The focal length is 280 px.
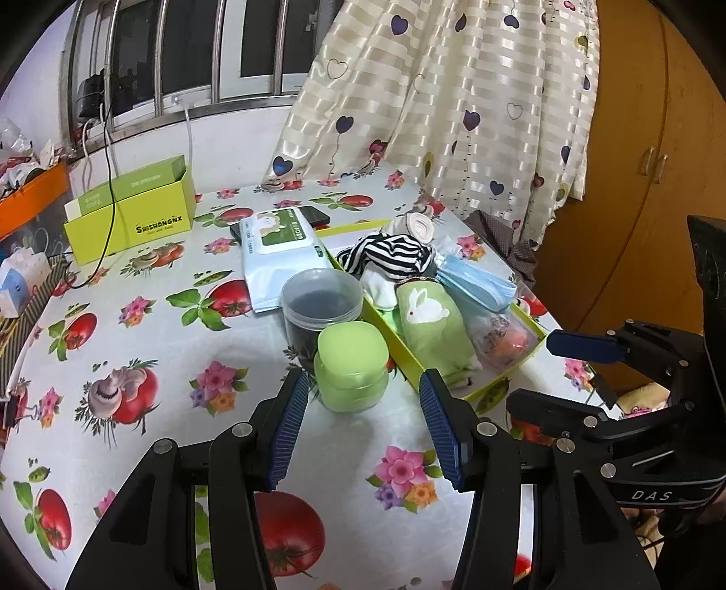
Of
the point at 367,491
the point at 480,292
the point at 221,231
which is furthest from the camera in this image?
the point at 221,231

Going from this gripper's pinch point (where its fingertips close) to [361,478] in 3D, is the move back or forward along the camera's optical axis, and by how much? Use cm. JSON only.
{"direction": "forward", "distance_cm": 4.6}

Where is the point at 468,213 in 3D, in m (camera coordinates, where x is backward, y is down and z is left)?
(-0.843, -0.300, -0.354)

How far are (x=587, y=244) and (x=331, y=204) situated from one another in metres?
0.88

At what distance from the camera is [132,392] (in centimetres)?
19.3

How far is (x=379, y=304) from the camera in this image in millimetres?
285

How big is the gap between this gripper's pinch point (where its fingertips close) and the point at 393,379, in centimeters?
12.3

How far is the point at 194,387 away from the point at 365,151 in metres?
0.61

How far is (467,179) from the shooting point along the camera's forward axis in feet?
2.52

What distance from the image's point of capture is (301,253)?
10.95 inches

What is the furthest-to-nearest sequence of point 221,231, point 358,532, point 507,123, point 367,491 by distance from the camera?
point 507,123 > point 221,231 > point 367,491 > point 358,532

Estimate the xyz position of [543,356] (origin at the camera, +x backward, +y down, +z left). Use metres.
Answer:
(-0.275, 0.060, -0.215)

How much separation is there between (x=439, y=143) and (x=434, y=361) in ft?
1.99

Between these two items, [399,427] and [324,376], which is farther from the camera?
[399,427]

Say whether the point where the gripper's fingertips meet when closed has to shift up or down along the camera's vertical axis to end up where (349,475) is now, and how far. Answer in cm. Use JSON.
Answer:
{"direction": "down", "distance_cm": 9.0}

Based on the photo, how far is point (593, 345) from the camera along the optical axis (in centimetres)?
13.3

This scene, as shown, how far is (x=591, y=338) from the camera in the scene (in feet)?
0.44

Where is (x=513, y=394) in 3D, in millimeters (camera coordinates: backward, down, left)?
(-122, 46, -78)

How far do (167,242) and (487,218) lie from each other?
775mm

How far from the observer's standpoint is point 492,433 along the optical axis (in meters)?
0.07

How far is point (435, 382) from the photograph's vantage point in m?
0.11

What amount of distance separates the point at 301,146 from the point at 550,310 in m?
1.03

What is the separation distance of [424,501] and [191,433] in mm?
190

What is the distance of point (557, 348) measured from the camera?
0.515 ft

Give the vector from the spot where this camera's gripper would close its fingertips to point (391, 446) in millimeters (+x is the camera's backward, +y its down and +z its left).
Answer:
(-66, 76, -24)

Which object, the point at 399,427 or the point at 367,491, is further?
the point at 399,427

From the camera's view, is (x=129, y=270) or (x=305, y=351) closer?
(x=305, y=351)
